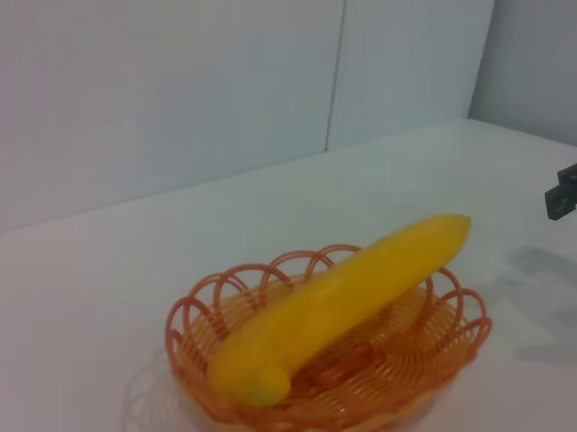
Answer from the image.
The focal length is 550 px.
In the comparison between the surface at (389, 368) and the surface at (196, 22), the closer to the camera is the surface at (389, 368).
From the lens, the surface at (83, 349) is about thirty-one centimetres away.
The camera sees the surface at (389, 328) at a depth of thirty-three centimetres.
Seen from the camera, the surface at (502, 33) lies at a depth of eighty-four centimetres.
